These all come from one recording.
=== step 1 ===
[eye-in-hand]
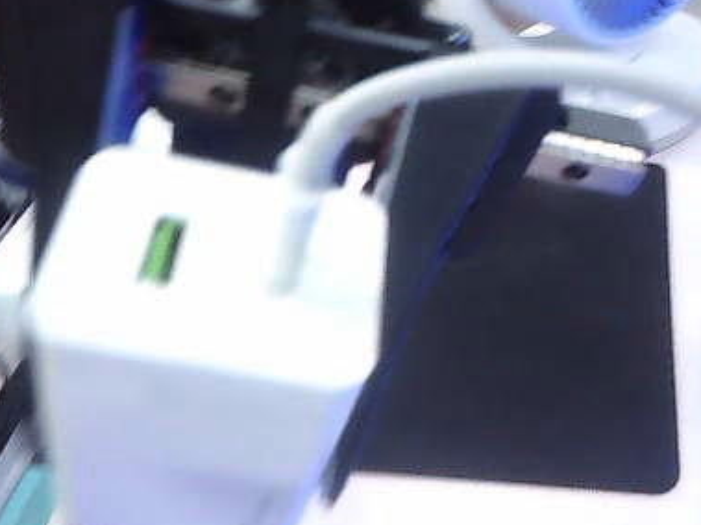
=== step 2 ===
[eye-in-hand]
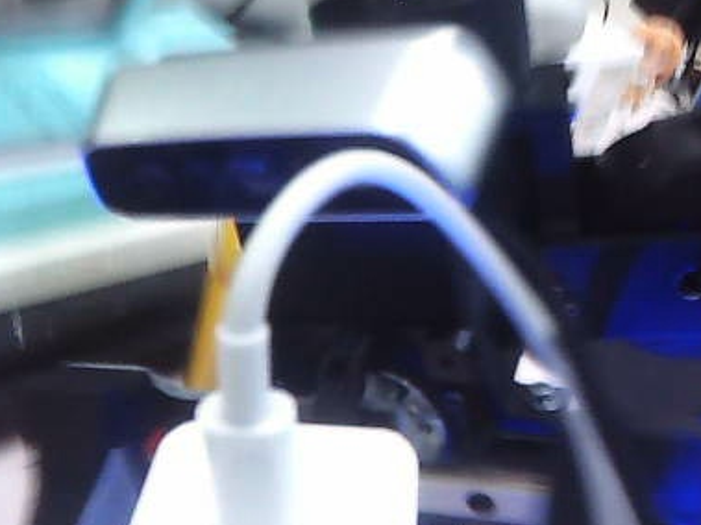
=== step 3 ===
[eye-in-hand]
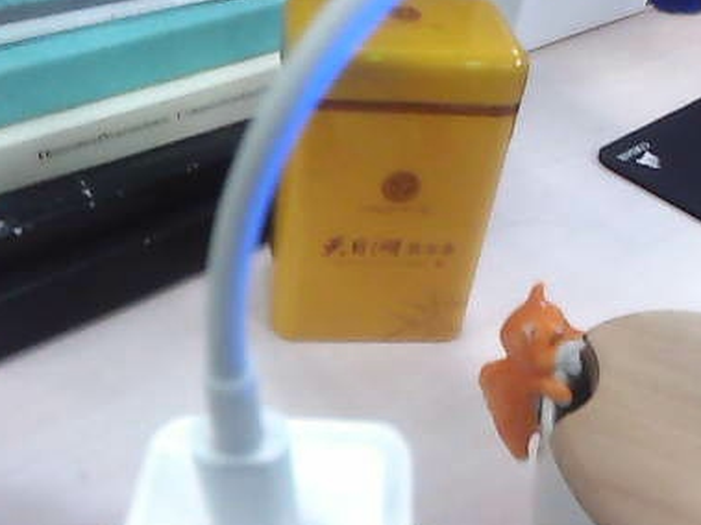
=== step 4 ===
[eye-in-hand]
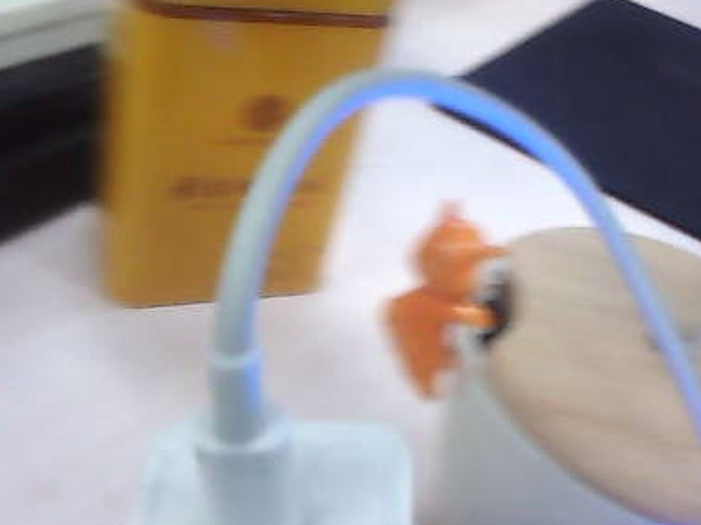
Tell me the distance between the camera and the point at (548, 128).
47.8cm
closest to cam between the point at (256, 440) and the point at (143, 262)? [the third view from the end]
the point at (256, 440)
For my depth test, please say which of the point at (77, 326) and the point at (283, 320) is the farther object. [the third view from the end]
the point at (77, 326)
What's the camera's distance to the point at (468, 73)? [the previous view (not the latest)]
27.8cm
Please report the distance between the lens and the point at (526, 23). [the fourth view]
60.8cm
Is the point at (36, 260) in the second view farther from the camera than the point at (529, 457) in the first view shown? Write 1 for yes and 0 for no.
0
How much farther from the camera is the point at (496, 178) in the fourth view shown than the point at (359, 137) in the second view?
29.0cm
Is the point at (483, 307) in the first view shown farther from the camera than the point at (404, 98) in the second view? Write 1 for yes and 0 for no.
1
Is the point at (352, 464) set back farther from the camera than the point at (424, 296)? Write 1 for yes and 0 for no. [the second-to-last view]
0
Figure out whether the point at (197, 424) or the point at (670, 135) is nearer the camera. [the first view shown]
the point at (197, 424)
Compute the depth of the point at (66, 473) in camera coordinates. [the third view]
29.6cm
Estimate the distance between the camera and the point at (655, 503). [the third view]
21.1cm
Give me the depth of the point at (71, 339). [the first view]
10.5cm
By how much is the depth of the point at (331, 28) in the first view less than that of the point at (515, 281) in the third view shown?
22.8cm
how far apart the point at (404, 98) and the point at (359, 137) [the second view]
1.0cm
